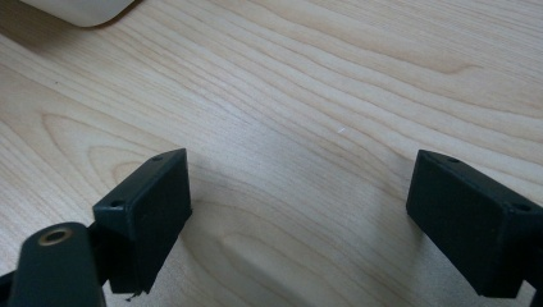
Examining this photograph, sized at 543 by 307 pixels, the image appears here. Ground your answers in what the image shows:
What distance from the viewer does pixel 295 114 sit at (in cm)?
12.0

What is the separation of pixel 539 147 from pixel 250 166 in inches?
4.60

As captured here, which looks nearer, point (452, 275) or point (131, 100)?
point (452, 275)

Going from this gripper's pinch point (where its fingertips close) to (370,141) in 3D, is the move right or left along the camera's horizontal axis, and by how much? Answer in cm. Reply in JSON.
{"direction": "right", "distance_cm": 3.2}

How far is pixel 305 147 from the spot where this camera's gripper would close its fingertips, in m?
0.01

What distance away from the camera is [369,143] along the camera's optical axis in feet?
0.37

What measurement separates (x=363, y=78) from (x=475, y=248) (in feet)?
0.29

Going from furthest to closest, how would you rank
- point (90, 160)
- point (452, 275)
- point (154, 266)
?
point (90, 160) → point (452, 275) → point (154, 266)

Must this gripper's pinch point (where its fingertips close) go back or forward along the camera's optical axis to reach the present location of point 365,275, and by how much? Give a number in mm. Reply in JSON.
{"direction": "back", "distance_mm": 22}

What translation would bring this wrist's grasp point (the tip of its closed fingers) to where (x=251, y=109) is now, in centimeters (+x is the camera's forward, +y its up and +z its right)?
(1.0, 2.6, -1.7)

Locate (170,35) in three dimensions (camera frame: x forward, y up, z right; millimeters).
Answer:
(145, 62, -52)

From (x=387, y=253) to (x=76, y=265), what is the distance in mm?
87

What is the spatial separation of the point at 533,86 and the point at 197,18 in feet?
0.55

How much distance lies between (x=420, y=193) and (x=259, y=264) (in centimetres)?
5.5

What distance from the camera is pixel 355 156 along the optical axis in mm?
111

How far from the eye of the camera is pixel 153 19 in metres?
0.15

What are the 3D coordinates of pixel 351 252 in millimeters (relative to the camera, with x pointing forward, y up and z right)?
(94, -34, 27)

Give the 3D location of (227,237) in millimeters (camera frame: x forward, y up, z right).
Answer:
(97, -29, -15)

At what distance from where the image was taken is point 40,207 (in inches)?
4.02

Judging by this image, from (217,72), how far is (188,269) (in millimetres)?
87

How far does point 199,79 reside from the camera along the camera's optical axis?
0.428 ft

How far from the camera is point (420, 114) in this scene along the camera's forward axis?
12.0 cm

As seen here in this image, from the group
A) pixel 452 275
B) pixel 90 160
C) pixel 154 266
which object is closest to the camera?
pixel 154 266

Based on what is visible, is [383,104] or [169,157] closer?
[169,157]

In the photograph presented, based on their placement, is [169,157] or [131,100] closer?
[169,157]

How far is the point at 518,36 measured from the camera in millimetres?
141

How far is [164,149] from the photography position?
113 mm
